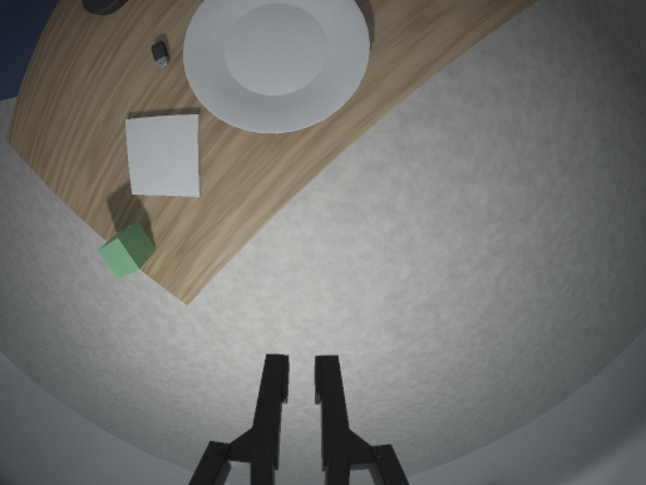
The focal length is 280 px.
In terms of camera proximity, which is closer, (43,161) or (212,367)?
(43,161)

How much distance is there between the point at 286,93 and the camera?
28.6 cm

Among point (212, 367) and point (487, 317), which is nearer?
point (487, 317)

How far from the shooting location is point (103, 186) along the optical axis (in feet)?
1.06

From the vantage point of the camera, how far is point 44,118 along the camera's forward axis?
0.831ft

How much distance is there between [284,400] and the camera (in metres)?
0.10

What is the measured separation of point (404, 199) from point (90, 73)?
1028 millimetres

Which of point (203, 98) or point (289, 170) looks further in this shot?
point (289, 170)

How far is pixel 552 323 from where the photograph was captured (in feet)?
4.87

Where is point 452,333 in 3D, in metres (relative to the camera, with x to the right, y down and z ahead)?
(0.754, 0.509, 1.436)

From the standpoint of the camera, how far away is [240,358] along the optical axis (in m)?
1.48

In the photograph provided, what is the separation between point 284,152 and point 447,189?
0.90 m

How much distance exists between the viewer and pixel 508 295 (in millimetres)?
1321

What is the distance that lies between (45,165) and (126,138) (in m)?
0.20

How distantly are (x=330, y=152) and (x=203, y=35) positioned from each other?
0.21 meters

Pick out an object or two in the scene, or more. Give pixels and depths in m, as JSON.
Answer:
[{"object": "plate", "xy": [276, 49], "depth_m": 0.260}, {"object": "tile", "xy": [164, 155], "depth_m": 0.307}, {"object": "plug", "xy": [159, 53], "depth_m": 0.240}, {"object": "cube", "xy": [127, 250], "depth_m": 0.317}]

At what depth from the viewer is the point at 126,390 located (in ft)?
5.76

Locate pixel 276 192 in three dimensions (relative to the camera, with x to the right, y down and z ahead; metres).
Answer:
(-0.058, -0.063, 0.348)
